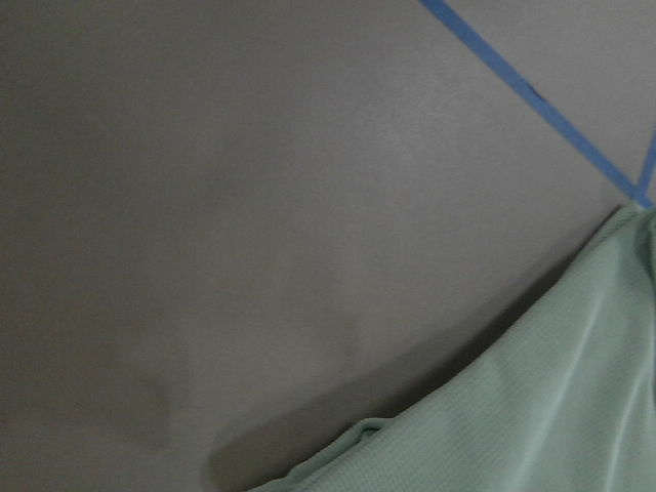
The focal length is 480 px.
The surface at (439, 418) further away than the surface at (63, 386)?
Yes
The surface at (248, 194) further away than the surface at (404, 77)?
No
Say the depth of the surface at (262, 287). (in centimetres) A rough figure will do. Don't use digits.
Nineteen centimetres
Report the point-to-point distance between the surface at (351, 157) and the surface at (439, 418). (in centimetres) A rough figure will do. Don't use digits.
Twelve centimetres
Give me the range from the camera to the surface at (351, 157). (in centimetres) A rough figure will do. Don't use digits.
Twenty centimetres
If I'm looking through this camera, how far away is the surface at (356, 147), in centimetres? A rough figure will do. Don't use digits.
Twenty-one centimetres
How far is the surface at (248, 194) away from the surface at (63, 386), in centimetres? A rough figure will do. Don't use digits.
Nine centimetres
